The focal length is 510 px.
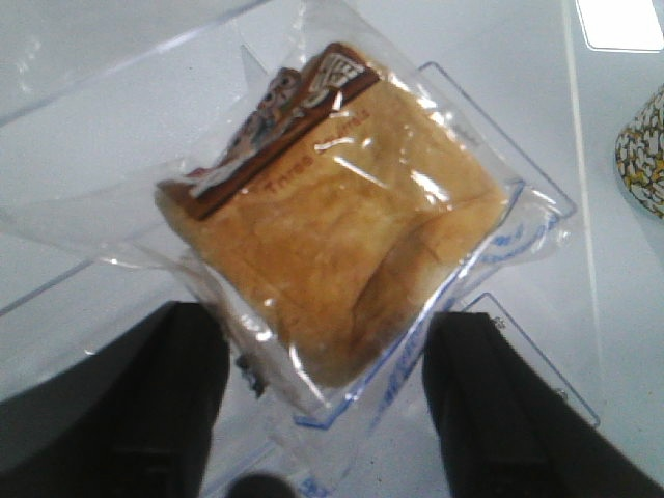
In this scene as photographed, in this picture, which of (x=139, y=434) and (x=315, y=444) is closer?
(x=139, y=434)

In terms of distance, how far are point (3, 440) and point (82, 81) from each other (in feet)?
1.056

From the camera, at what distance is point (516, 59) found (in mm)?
372

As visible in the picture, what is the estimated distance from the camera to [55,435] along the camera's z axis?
0.066 metres

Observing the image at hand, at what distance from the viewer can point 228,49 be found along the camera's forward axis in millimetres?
355

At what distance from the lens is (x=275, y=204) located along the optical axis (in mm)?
119

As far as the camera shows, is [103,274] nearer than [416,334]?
No

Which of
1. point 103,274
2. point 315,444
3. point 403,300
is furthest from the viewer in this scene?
point 103,274

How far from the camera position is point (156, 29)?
0.359 metres

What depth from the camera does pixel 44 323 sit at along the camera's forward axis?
27.2 centimetres

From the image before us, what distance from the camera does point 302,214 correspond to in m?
0.119

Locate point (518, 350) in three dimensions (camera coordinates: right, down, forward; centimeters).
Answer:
(10.3, 6.9, 28.4)

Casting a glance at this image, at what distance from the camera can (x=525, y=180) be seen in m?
0.331

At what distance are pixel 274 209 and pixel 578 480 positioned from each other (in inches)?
3.09

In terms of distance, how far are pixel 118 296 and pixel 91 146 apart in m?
0.100

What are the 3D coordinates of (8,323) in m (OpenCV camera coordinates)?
(-0.171, 0.051, 0.271)

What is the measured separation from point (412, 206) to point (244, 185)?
41 mm

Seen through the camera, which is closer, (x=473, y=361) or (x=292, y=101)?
(x=473, y=361)

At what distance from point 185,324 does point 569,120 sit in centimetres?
32.6

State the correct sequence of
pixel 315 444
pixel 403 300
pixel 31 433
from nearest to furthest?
1. pixel 31 433
2. pixel 403 300
3. pixel 315 444

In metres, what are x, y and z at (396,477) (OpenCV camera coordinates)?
(0.032, 0.125, 0.255)

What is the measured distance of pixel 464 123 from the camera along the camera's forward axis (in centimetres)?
34.6

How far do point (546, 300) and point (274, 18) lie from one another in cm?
26.4
